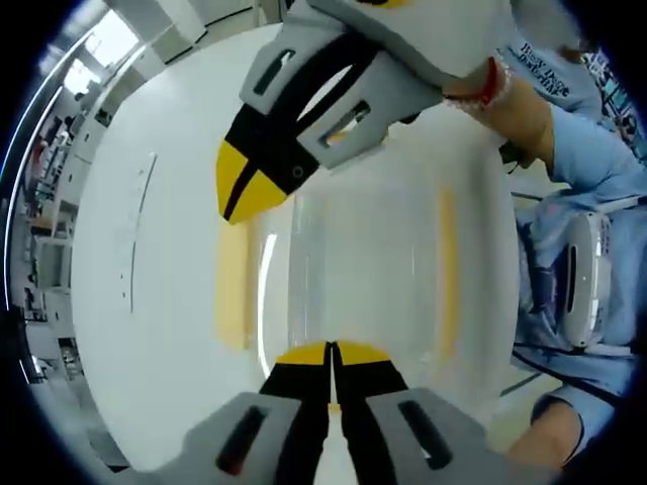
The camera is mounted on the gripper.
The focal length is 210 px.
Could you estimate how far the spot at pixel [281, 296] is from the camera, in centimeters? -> 20.8
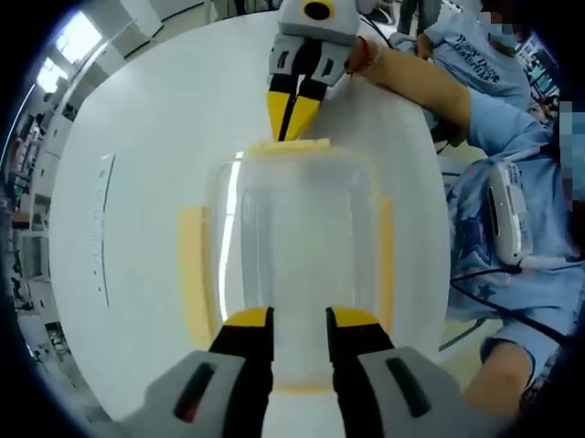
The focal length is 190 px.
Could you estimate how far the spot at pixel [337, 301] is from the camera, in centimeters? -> 19.6
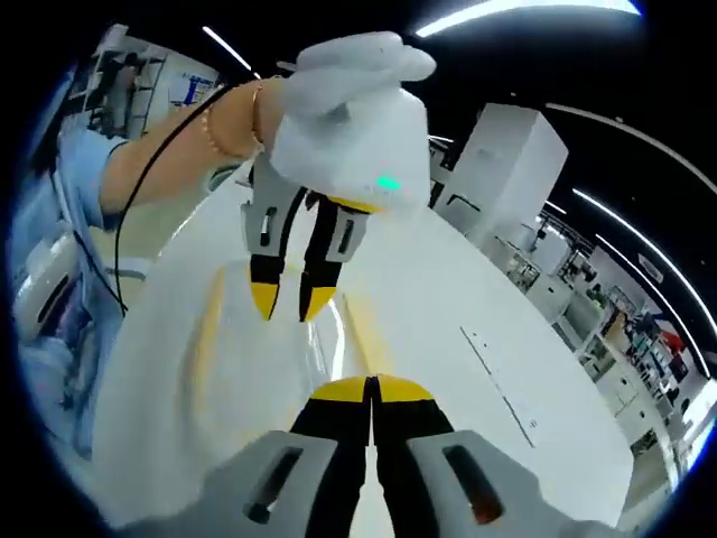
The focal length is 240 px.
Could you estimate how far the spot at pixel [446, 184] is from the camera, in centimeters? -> 345.4
